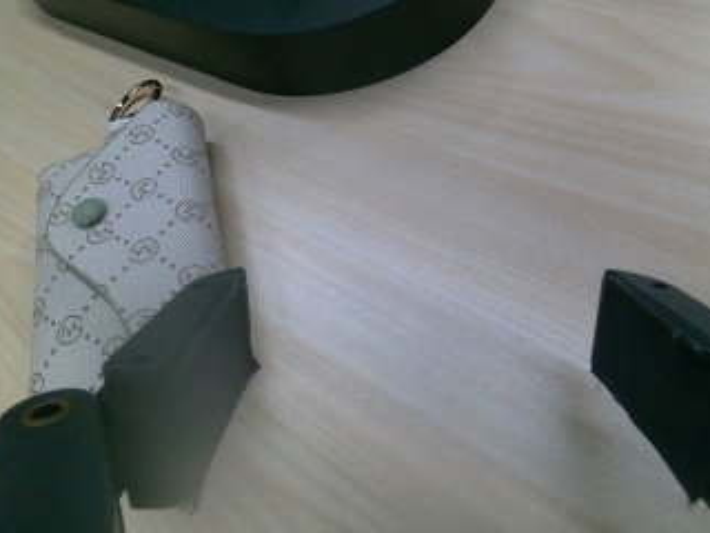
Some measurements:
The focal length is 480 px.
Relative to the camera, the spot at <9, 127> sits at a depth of 23.3 cm.
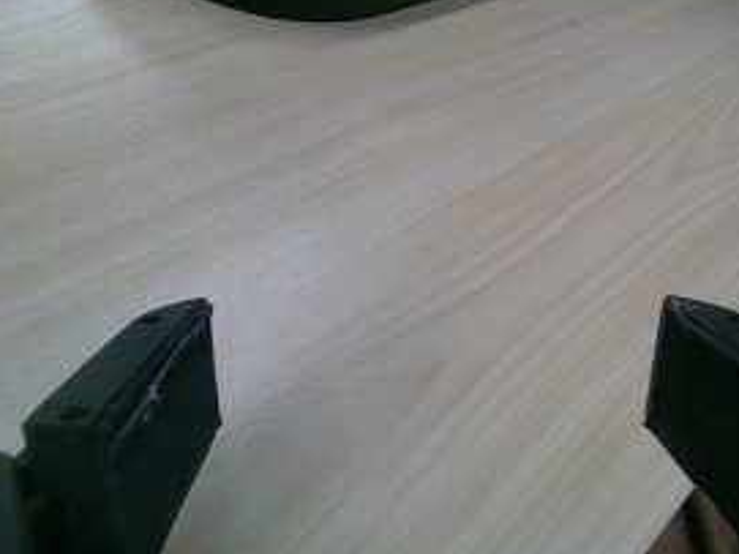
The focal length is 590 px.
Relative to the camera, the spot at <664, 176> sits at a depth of 22.6 cm.
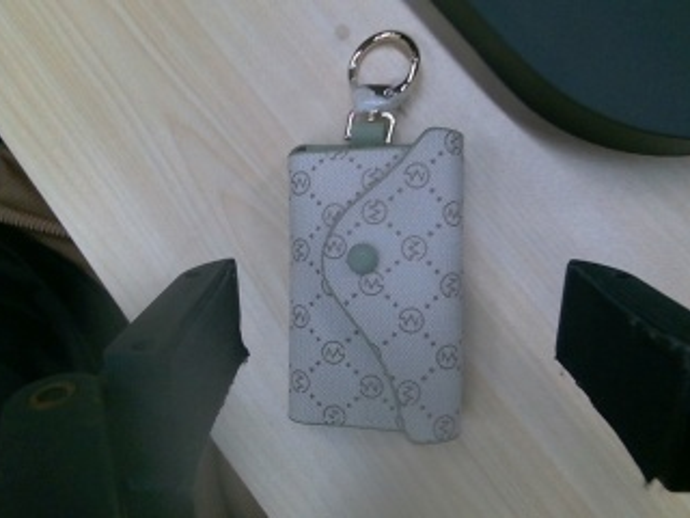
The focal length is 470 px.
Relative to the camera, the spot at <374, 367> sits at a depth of 16.5 cm.
